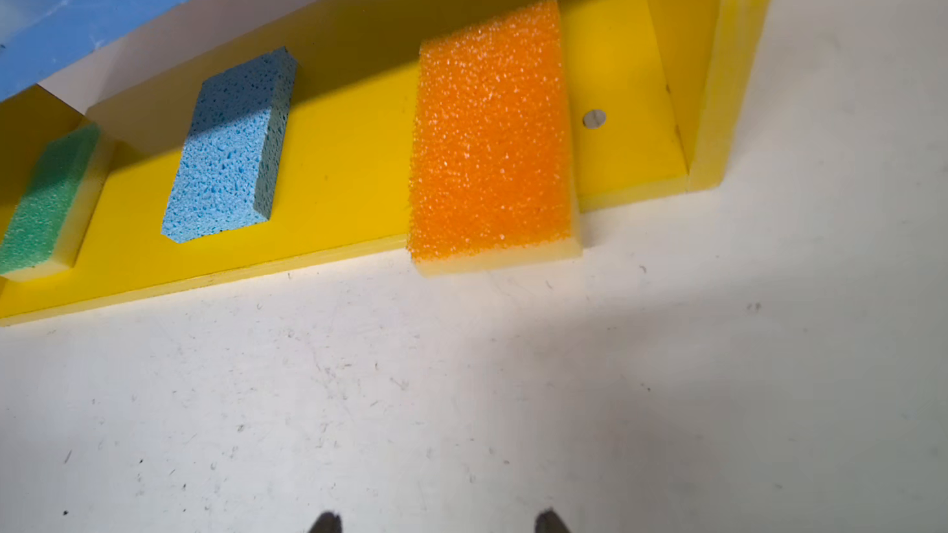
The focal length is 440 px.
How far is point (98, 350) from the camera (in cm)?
29.6
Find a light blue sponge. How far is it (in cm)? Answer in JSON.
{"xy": [230, 154], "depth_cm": 26.9}
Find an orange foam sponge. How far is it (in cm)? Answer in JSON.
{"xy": [494, 203], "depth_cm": 17.6}
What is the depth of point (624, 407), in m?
0.159
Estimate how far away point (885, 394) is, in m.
0.132
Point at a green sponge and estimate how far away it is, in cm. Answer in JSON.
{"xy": [54, 211], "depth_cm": 32.0}
